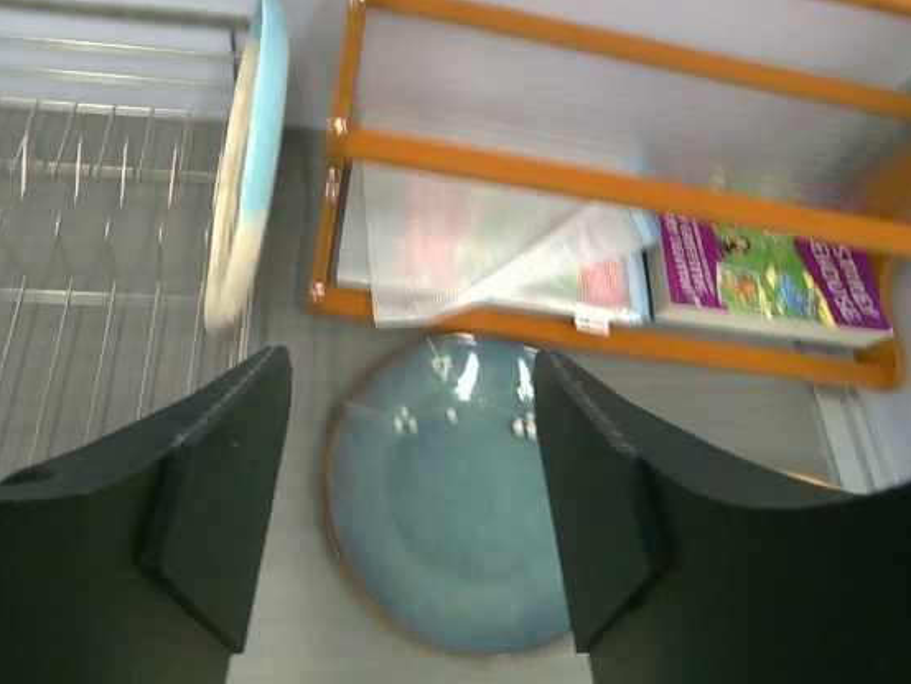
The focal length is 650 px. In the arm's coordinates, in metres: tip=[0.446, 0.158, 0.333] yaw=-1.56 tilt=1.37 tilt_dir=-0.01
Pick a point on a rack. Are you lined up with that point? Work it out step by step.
Rack: at (859, 221)
Spot straight below the gripper: (359, 536)
Gap right in the picture ≈ 0.309 m
Gap up in the picture ≈ 0.183 m
Picture right, in the arm's axes = (cos(yaw), sin(yaw)) = (cos(-1.56), sin(-1.56)) = (0.011, -1.000)
Picture up, in the arm's axes = (-sin(yaw), cos(yaw)) = (1.000, 0.011)
Move = gap right × picture right + gap up × picture up = 0.309 × (0.011, -1.000) + 0.183 × (1.000, 0.011) = (0.186, -0.307) m
Target = tip + move = (0.446, 0.158) + (0.186, -0.307) = (0.632, -0.149) m
Distance to move = √(0.186² + (-0.307)²) = 0.359 m
Lined up (within 0.02 m)? 0.359 ≥ 0.02, so no
